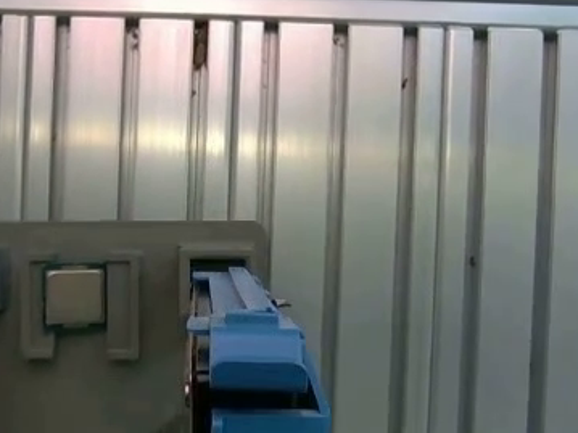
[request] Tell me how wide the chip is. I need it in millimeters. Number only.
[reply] 31
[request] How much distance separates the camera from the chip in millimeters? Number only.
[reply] 351
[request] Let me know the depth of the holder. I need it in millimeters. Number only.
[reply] 360
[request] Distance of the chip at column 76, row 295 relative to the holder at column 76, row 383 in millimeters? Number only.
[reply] 52
